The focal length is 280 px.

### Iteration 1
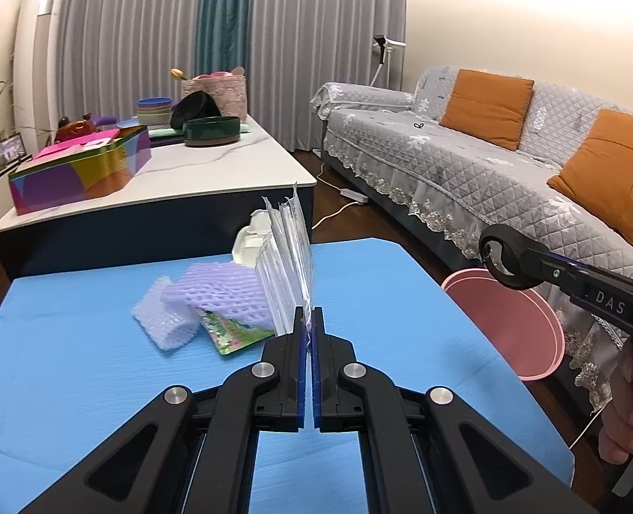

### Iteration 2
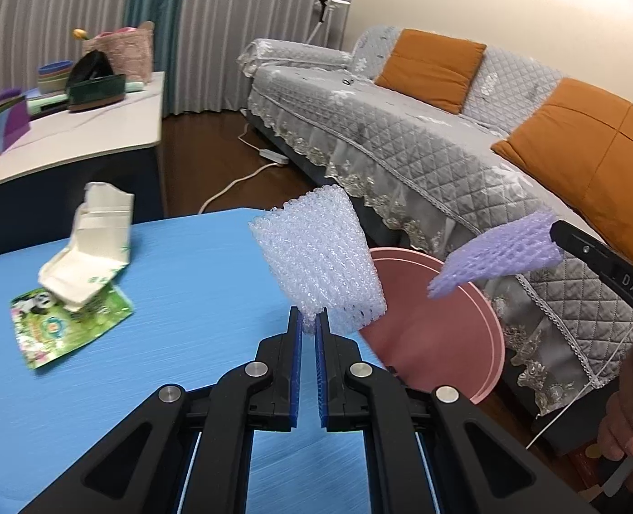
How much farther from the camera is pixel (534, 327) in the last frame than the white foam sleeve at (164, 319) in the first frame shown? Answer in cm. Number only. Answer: 15.2
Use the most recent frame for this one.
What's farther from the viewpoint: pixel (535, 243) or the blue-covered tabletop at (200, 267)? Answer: blue-covered tabletop at (200, 267)
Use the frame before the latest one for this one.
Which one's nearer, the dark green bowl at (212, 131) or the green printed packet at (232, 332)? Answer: green printed packet
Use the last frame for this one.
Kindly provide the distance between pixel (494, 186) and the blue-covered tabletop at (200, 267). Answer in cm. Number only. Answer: 49.7
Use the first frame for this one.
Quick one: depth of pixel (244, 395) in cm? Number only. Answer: 6.7
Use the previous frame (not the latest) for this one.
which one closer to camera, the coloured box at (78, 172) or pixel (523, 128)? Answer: coloured box at (78, 172)
